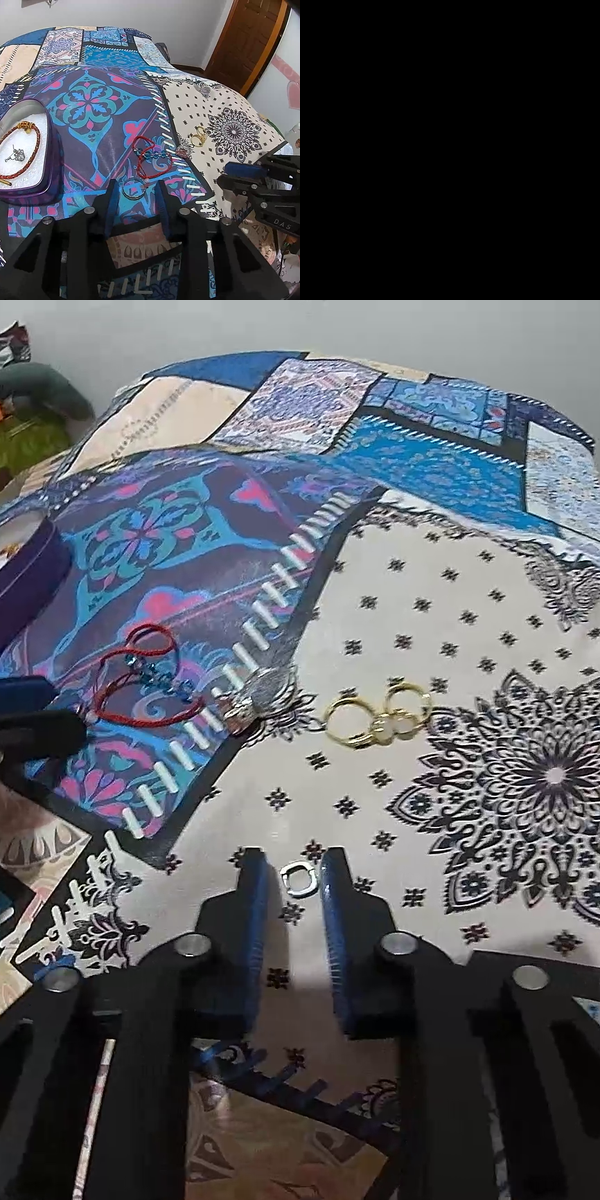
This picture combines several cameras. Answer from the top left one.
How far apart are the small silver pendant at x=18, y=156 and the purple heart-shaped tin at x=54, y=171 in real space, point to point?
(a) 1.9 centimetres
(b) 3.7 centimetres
(b) 3.7 centimetres
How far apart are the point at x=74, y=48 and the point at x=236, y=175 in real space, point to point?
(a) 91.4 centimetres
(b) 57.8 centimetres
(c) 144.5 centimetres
(b) 57.8 centimetres
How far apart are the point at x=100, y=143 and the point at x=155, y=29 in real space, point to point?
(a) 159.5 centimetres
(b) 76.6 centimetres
(a) 159.5 centimetres
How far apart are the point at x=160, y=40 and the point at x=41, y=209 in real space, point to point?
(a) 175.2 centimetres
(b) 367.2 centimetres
(a) 175.2 centimetres
